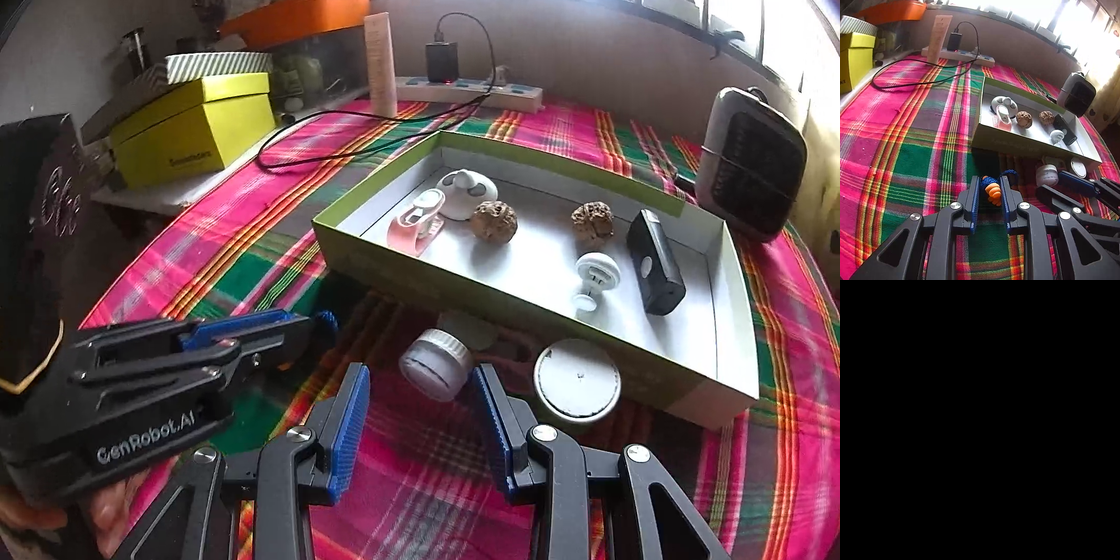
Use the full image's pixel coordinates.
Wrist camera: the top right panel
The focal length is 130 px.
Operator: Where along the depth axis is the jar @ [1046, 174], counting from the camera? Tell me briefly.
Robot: That's 13.2 centimetres.
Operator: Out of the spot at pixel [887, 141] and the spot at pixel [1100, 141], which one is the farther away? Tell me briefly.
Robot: The more distant is the spot at pixel [1100, 141].
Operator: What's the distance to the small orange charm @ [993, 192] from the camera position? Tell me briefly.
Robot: I'd say 10.4 centimetres.
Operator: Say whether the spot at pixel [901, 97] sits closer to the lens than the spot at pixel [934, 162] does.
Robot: no
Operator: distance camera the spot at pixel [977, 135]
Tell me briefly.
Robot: About 14.0 centimetres.
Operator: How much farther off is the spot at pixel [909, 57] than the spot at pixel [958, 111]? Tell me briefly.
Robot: Roughly 13.8 centimetres farther from the camera.
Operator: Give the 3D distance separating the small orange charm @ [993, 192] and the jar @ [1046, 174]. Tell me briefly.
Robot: It comes to 6.9 centimetres.
